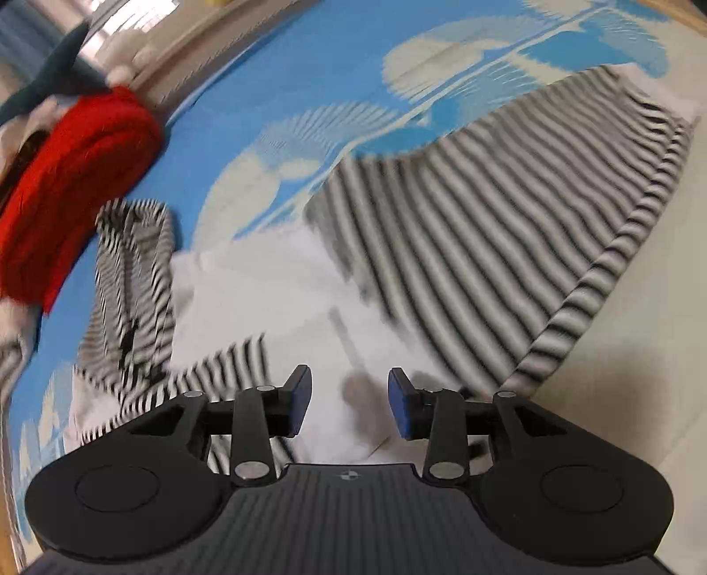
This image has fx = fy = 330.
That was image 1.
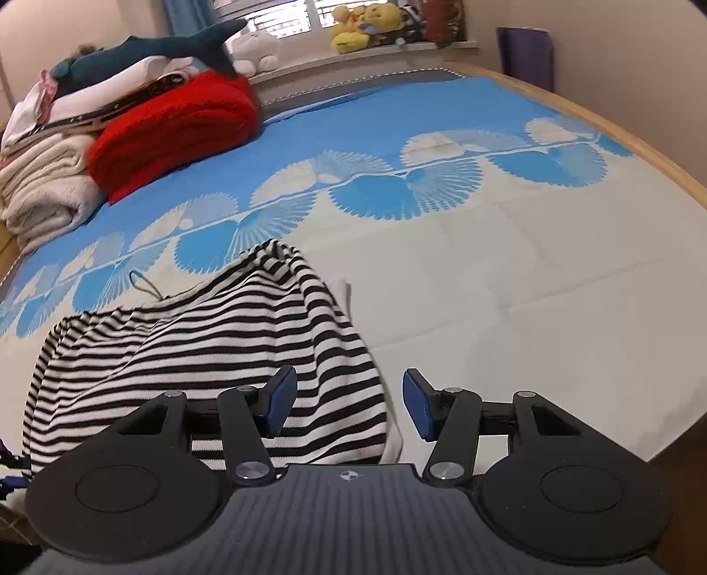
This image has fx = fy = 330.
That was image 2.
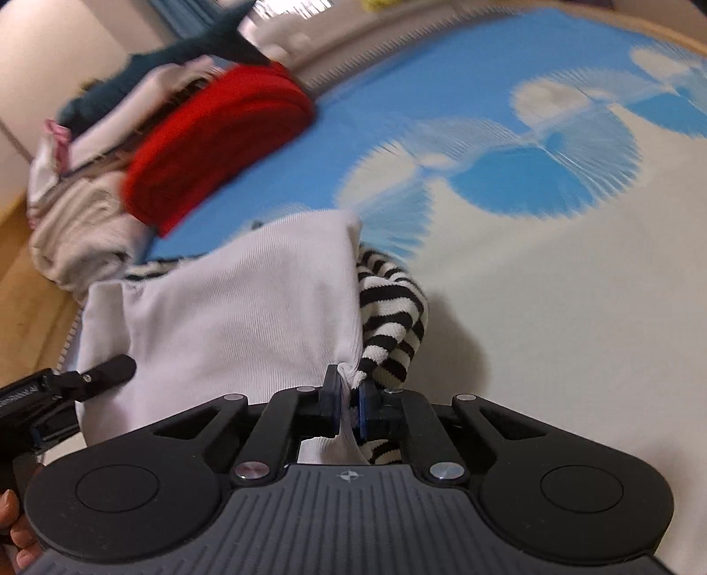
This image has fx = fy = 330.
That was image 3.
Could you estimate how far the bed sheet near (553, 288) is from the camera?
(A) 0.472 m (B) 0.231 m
(B) 0.231 m
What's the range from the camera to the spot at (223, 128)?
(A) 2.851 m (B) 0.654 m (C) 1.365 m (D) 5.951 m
(B) 0.654 m
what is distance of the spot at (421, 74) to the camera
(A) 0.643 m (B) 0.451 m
(A) 0.643 m
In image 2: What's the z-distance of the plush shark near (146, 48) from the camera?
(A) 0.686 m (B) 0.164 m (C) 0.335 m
(A) 0.686 m
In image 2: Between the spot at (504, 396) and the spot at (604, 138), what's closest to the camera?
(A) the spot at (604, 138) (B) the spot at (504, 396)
(B) the spot at (504, 396)
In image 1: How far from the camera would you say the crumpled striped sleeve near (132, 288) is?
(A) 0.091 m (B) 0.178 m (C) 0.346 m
(C) 0.346 m
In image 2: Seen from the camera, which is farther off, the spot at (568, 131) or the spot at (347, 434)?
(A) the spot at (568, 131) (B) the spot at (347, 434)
(A) the spot at (568, 131)
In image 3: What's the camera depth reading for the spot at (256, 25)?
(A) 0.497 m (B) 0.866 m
(B) 0.866 m
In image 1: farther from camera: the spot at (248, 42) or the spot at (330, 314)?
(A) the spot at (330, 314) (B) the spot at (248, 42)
(B) the spot at (248, 42)
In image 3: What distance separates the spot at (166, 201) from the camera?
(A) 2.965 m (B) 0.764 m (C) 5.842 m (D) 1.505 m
(B) 0.764 m
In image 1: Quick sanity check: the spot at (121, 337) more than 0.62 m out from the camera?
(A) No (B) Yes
(A) No
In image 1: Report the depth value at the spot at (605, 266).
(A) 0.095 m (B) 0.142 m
(B) 0.142 m
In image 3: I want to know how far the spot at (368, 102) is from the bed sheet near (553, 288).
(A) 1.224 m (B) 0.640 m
(B) 0.640 m
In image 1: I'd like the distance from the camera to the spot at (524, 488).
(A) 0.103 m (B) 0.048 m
(B) 0.048 m
